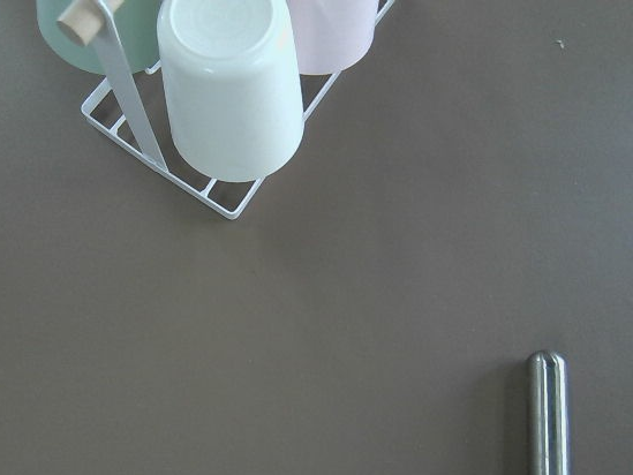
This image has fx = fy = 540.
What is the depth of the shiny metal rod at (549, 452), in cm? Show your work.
Actual size: about 2.4 cm
Edge pixels: (530, 453), (569, 452)
Size in the image = sqrt((569 - 530)^2 + (453 - 452)^2) = 39 px
Depth = focal length * actual size / size in the image = 540 * 2.4 / 39 = 33.2 cm
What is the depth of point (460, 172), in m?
0.391
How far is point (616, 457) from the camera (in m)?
0.361
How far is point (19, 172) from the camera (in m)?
0.379
